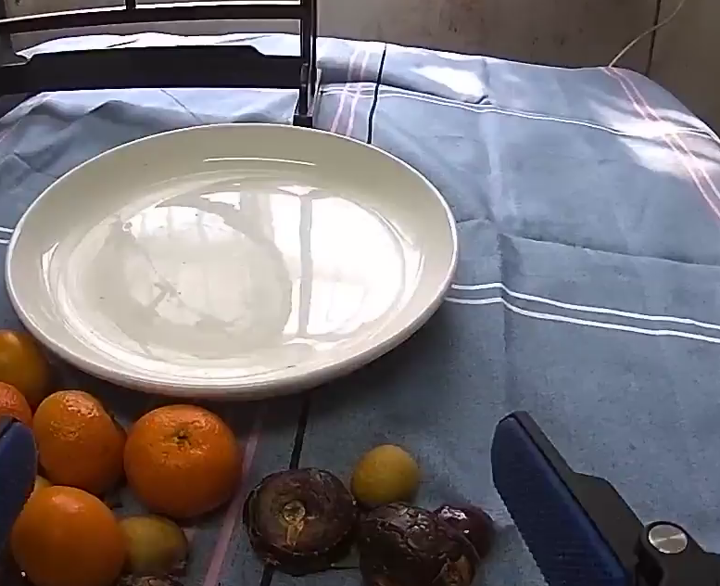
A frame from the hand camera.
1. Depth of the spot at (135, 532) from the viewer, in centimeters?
17.5cm
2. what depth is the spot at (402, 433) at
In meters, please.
0.247m
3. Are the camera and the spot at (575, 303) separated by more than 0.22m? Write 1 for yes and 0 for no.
1
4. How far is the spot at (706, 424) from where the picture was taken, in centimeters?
25.5cm
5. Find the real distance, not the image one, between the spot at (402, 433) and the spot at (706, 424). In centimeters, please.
16.5cm
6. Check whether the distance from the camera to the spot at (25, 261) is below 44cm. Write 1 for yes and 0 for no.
1
